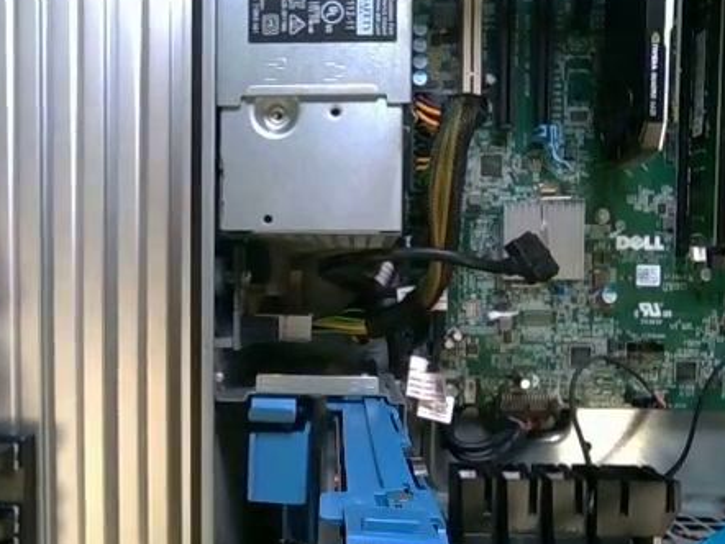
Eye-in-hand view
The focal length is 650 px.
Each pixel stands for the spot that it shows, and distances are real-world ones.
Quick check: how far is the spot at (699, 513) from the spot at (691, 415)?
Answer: about 5.8 centimetres
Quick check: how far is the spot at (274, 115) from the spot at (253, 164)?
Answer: about 1.9 centimetres
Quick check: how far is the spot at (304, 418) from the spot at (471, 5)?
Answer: about 25.1 centimetres
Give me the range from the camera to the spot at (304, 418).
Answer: about 23.6 centimetres
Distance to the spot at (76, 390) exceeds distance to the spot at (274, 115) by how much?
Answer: about 16.1 centimetres
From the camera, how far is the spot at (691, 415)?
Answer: about 38.3 centimetres
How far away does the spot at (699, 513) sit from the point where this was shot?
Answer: about 37.8 centimetres
